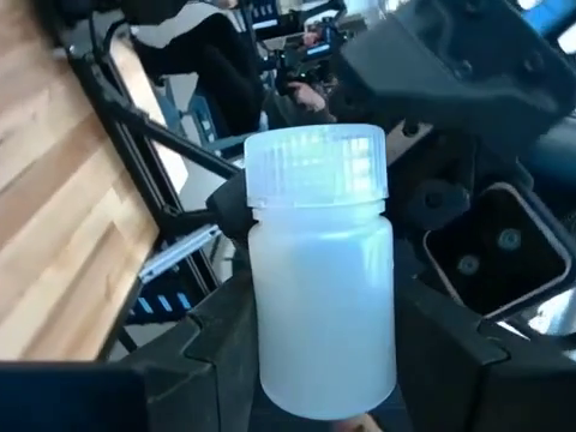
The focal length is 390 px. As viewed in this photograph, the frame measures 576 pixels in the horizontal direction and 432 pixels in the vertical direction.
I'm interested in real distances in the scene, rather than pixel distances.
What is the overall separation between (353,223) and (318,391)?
3.9cm

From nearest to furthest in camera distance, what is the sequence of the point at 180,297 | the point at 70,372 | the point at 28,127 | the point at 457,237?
the point at 70,372 < the point at 457,237 < the point at 28,127 < the point at 180,297

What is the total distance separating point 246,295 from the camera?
8.7 centimetres

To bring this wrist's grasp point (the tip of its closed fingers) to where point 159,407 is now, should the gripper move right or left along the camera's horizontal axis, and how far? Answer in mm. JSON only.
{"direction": "left", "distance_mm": 26}

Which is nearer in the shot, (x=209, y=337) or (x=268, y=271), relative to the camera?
(x=209, y=337)

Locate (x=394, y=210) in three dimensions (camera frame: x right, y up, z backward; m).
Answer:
(0.037, 0.002, -0.137)

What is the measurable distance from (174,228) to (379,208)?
62.2 cm

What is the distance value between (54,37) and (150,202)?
263 mm

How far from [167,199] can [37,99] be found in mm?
263

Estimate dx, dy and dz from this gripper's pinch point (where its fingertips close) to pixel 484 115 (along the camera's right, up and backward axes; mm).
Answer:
(49, 51, -10)

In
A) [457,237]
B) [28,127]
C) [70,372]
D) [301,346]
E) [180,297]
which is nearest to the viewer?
[70,372]

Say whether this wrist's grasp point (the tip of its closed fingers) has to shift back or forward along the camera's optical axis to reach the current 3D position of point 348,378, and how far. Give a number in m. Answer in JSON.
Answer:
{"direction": "back", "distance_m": 0.022}

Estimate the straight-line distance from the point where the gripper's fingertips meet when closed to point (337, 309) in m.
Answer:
0.024

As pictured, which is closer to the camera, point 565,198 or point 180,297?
point 565,198

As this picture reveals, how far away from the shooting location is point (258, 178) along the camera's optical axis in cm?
8.9

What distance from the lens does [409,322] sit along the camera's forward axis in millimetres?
87

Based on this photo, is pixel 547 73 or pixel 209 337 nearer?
pixel 209 337

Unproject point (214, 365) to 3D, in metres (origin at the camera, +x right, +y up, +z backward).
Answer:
(-0.012, -0.024, -0.062)

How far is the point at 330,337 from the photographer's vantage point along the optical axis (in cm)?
8.6

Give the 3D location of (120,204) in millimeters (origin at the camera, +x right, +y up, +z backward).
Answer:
(-249, 17, -580)

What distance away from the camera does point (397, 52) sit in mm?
113

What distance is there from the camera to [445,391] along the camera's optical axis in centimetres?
7.3

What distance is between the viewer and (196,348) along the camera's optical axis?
63 millimetres

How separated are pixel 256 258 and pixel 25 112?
18.15 inches

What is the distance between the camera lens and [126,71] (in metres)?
0.611

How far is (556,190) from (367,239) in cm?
10.5

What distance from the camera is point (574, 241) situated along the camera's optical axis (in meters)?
0.130
